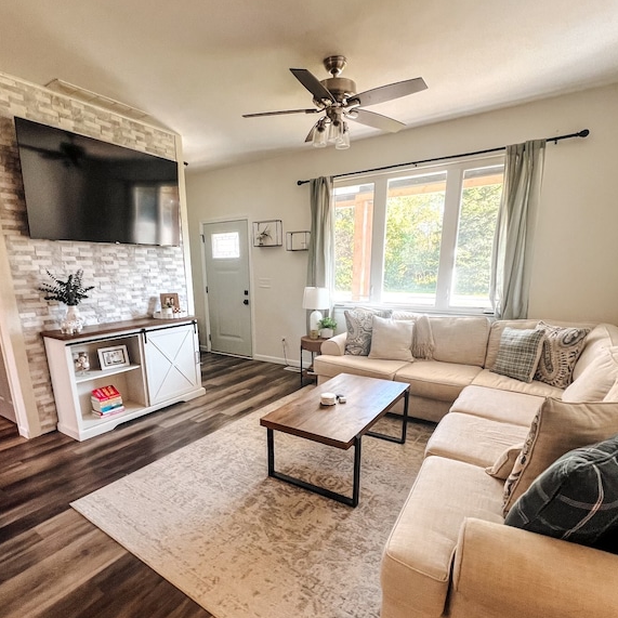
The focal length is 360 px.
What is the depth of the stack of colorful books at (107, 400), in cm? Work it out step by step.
Edges: (91, 404), (121, 396)
Actual size ≈ 28.8 cm
Size in pixels = √((121 - 91)² + (404 - 396)²) = 31 px
Distance from the camera = focal length · actual size / size in pixels = 360 · 28.8 / 31 = 334.5 cm
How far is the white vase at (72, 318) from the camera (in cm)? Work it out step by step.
Edges: (72, 306), (72, 334)
Actual size ≈ 23.9 cm
Size in pixels = 334 - 306 = 28 px
Distance from the camera = focal length · actual size / size in pixels = 360 · 23.9 / 28 = 307.3 cm
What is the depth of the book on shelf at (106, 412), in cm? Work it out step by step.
Edges: (92, 413), (124, 409)
Actual size ≈ 30.0 cm
Size in pixels = √((124 - 92)² + (413 - 409)²) = 32 px
Distance from the camera = focal length · actual size / size in pixels = 360 · 30.0 / 32 = 337.5 cm
